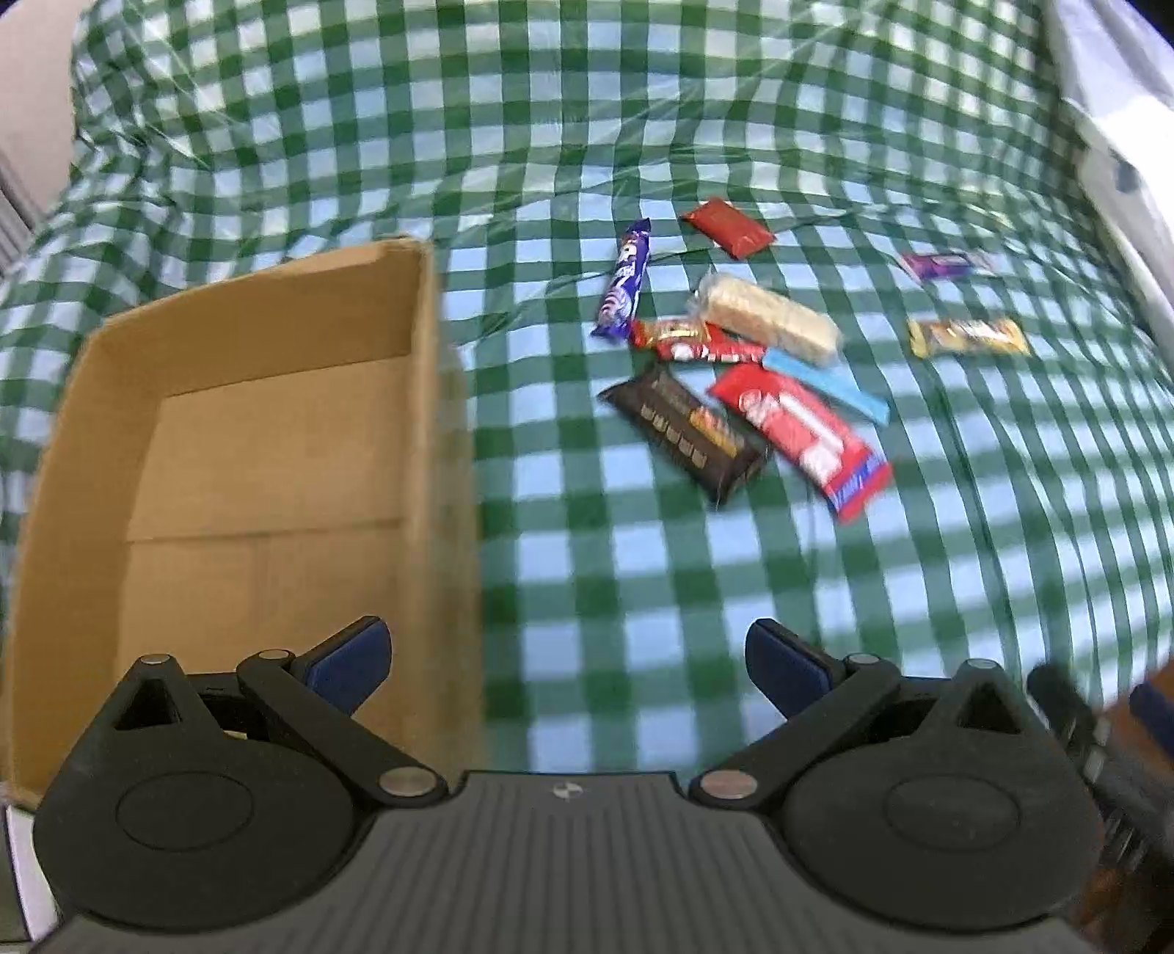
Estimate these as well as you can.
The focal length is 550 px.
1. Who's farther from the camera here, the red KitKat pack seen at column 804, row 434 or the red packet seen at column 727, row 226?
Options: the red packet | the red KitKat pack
the red packet
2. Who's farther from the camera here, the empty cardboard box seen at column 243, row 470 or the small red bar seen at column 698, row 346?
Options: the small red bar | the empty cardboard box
the small red bar
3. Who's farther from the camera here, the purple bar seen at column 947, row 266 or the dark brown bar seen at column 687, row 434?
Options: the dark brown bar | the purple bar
the purple bar
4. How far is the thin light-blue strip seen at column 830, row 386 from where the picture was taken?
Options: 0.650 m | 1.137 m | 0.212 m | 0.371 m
0.371 m
